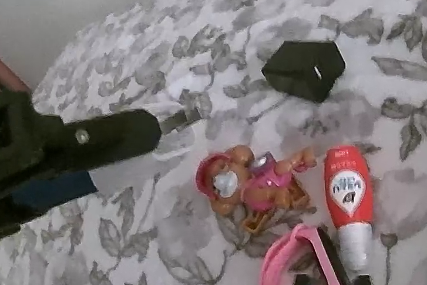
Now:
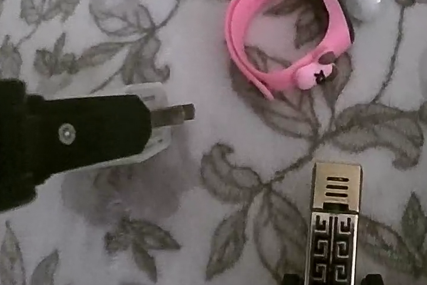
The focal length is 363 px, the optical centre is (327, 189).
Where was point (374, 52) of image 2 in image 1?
out of view
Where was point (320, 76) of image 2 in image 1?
out of view
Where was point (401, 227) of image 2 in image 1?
out of view
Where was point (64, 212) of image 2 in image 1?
out of view
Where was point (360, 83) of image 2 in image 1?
out of view
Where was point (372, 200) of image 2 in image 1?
out of view
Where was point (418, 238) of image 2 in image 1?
out of view
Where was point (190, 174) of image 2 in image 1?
out of view
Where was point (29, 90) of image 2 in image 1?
out of view
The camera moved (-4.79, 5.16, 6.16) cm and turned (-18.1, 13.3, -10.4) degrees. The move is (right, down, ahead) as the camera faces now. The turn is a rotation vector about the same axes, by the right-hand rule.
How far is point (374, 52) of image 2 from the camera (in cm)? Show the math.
Same point in image 1: out of view, so can't triangulate
Depth by eye: about 14.4 cm
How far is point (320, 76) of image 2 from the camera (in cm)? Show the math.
Same point in image 1: out of view, so can't triangulate
Depth by eye: about 13.3 cm
